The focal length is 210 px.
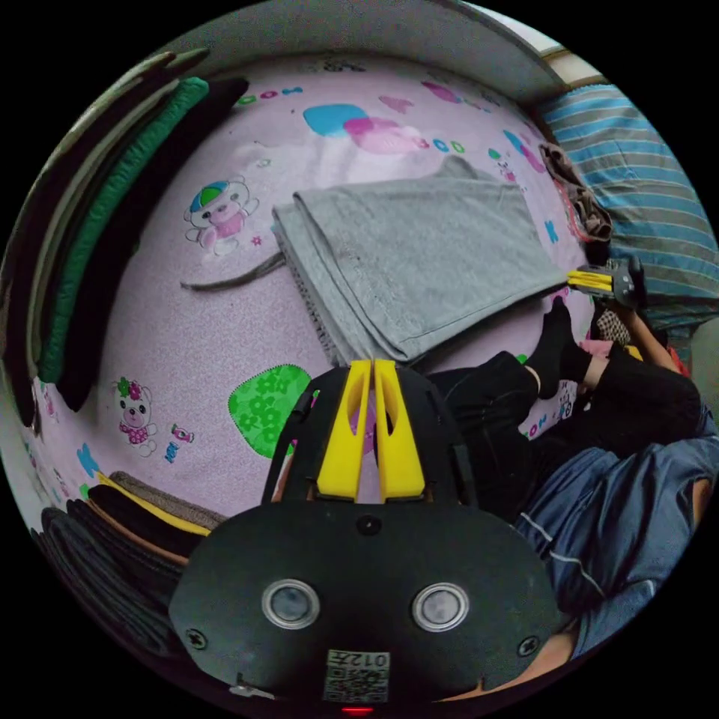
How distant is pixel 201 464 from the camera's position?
10.55 inches

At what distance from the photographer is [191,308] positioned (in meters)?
0.216

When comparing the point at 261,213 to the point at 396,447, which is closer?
the point at 396,447

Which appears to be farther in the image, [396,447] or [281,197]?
[281,197]

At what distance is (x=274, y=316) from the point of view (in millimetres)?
258

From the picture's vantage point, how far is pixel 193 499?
26.7cm

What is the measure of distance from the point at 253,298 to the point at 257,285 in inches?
0.73

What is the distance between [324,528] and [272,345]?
0.249 meters

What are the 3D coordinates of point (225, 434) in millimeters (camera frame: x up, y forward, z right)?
(-106, 278, -213)

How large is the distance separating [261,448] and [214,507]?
0.568 ft

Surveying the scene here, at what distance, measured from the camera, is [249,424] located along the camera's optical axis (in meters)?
0.282

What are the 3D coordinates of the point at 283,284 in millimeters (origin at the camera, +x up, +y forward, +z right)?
(109, 258, -105)

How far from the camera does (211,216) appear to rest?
229mm

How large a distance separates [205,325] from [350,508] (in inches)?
11.06

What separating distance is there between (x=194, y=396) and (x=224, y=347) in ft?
0.334

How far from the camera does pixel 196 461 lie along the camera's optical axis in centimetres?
26.5

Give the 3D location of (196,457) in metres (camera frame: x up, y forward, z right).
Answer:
(-0.150, 0.266, -0.274)

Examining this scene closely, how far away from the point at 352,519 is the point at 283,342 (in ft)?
0.816

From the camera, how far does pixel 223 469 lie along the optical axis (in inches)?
11.05

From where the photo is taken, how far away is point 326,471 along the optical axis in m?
0.067

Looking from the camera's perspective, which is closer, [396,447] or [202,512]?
[396,447]
